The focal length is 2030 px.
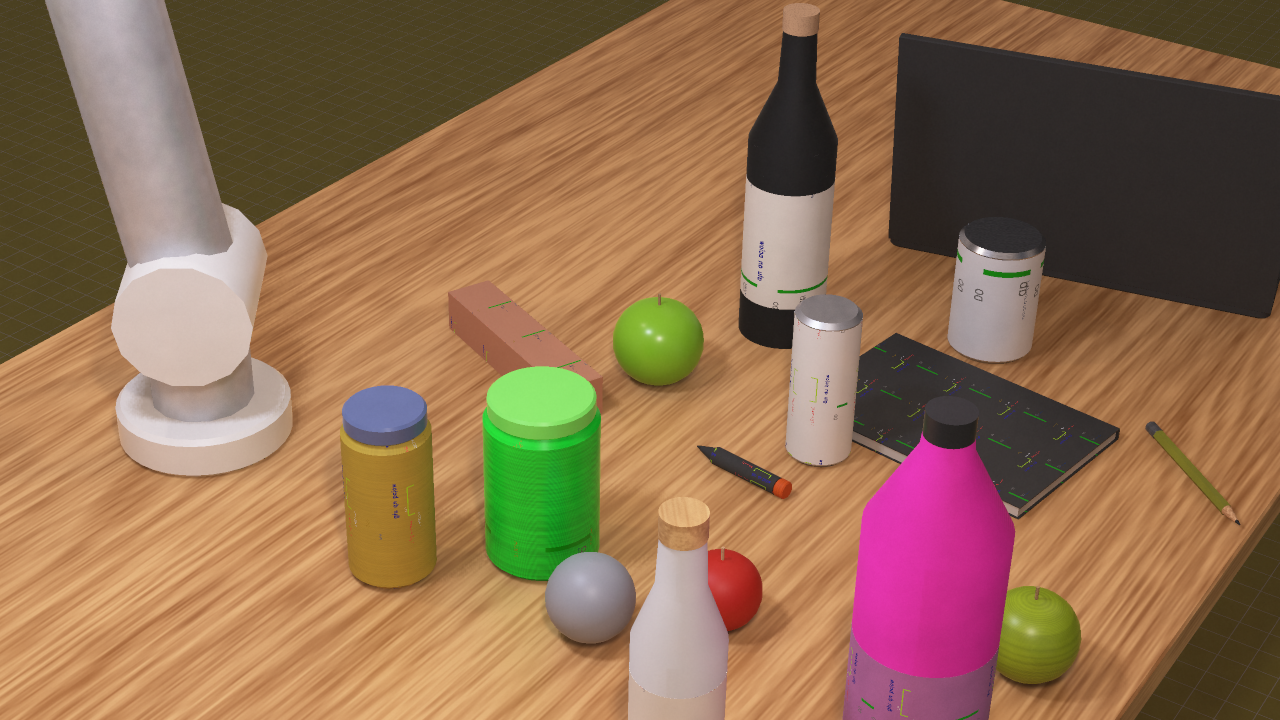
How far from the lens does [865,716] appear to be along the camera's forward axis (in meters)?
1.213

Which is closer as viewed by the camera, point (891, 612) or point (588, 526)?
point (891, 612)

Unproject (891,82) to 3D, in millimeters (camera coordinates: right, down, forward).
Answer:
(282, -312, 2280)

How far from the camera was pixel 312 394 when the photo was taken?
1.705 metres

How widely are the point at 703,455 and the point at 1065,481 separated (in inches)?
11.39

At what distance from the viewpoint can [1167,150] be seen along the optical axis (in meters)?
1.775

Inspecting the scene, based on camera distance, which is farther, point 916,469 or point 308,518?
point 308,518

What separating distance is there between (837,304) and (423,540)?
374mm

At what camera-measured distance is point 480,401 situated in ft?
5.581

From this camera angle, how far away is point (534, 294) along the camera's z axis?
73.09 inches

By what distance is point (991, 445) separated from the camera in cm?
164.0

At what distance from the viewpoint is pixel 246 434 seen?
1594 mm

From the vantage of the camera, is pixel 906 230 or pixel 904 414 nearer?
pixel 904 414

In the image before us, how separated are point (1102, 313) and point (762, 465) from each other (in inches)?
16.14

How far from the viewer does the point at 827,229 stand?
174.2cm

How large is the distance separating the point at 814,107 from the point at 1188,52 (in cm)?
86.0

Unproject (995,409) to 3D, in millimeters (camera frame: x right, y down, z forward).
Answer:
(295, 41, 1686)

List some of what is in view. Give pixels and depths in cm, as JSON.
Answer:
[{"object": "ball", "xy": [590, 597], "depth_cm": 139.7}, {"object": "bottle", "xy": [679, 626], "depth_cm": 119.7}]
